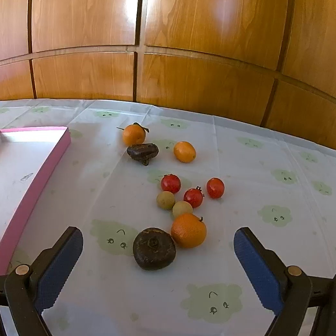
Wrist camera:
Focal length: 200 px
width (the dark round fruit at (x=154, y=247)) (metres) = 0.043
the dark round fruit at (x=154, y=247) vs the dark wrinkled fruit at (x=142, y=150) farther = dark wrinkled fruit
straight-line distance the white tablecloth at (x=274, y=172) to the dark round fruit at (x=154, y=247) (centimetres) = 29.3
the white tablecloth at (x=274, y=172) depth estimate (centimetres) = 34.5
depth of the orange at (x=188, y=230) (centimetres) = 19.8
